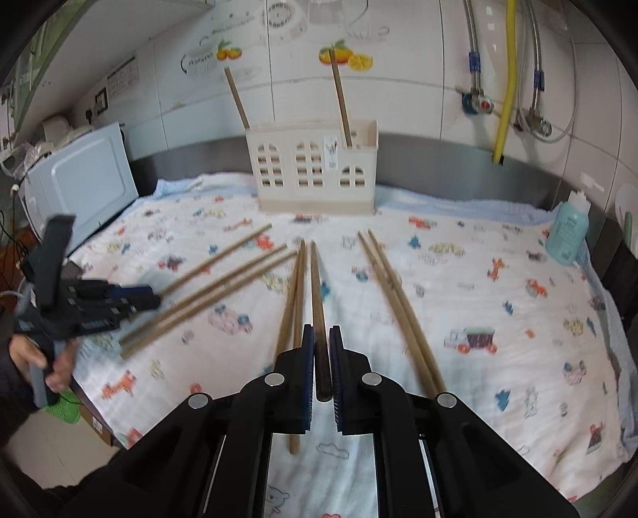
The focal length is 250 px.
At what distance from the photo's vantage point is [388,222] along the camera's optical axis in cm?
35.0

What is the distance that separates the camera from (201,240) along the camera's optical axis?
340mm

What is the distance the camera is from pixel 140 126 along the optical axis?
0.478 metres

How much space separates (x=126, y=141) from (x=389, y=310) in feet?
2.815

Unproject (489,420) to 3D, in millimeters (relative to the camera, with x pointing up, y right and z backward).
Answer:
(-115, 132, -128)

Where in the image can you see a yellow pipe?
[510, 79]

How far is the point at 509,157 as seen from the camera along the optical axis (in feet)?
1.104

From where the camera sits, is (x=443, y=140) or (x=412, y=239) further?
(x=443, y=140)

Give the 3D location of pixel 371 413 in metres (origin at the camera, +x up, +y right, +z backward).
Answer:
(-0.041, 0.015, -0.061)

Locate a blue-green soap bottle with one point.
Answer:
(566, 231)

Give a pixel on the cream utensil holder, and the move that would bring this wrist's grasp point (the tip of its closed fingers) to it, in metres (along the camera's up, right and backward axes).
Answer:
(315, 171), offset (0.180, -0.005, -0.204)

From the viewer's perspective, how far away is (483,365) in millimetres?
166

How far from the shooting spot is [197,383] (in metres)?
0.172

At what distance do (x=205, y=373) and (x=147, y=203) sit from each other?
0.542 metres

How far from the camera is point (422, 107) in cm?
34.9

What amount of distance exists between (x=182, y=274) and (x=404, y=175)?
41.2cm

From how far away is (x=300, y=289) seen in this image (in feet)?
0.801

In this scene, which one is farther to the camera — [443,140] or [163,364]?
[443,140]

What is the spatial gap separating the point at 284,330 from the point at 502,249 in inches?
12.78

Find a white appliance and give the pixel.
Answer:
(81,183)

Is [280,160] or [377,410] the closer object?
[377,410]
